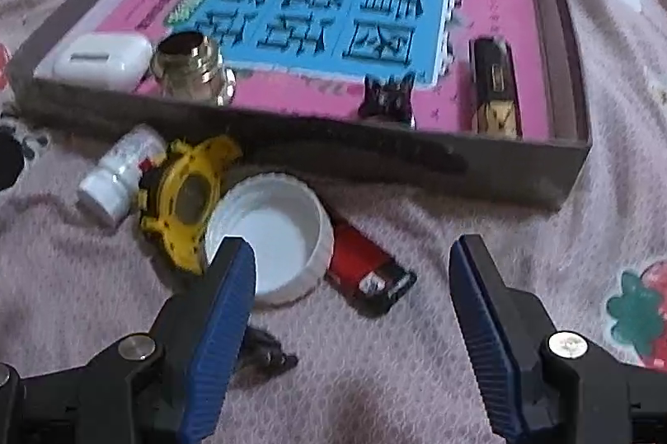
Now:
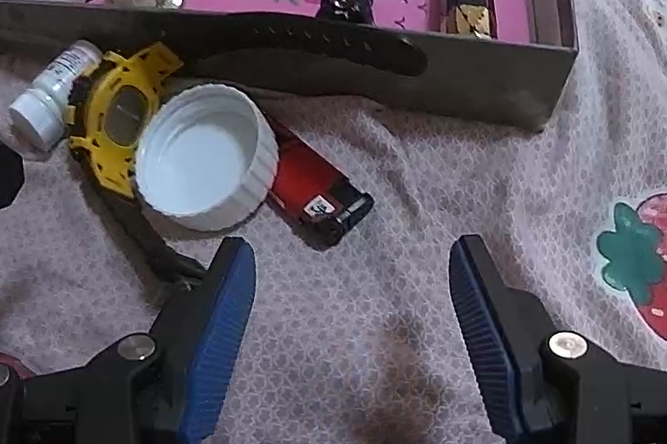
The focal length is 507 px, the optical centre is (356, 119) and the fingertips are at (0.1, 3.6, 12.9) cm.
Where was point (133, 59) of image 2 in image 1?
[198, 149]
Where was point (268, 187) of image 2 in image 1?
[327, 266]
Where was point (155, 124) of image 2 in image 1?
[221, 208]
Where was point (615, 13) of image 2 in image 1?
[624, 96]
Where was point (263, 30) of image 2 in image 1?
[320, 130]
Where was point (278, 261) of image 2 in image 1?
[335, 328]
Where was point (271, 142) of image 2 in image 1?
[328, 228]
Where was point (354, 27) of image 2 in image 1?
[399, 130]
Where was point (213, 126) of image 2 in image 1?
[274, 210]
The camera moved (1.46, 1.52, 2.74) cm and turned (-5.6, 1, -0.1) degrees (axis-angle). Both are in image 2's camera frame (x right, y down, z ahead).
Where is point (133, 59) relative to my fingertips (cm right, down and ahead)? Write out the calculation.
Same point in image 1: (198, 149)
Lens distortion: too large to triangulate
Depth: about 17.9 cm
Right of the camera: about -8.5 cm
Down from the camera: about -2.3 cm
Offset = (right, down, depth) - fingertips = (-8.5, -2.3, 17.9) - (0.1, 3.6, 12.9) = (-8.6, -5.9, 5.0) cm
Is that point where the fingertips would close? no
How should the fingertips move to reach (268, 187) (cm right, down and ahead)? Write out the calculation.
Same point in image 1: (327, 266)
Lens distortion: small
Without the rotation = (327, 266) rotated by (5.6, -1, 0.1) degrees = (319, 214)
Shift in x = 319 - 268 = 51 px
Pixels from centre = 319 - 356 = -37 px
Depth = (focal length * move right - pixels from centre * move ahead) / shift = (507 * 1.46 - (-37) * 2.74) / 51 = (740.22 - (-101.38)) / 51 = 841.6 / 51 = 16.5 cm
Right of the camera = (x - centre x) * depth / focal length = (268 - 356) * 16.5 / 507 = -2.9 cm
Down from the camera = (y - centre y) * depth / focal length = (187 - 119) * 16.5 / 507 = 2.2 cm
Offset = (right, down, depth) - fingertips = (-2.9, 2.2, 16.5) - (0.1, 3.6, 12.9) = (-3.0, -1.4, 3.6) cm
Is that point where the fingertips would close? no
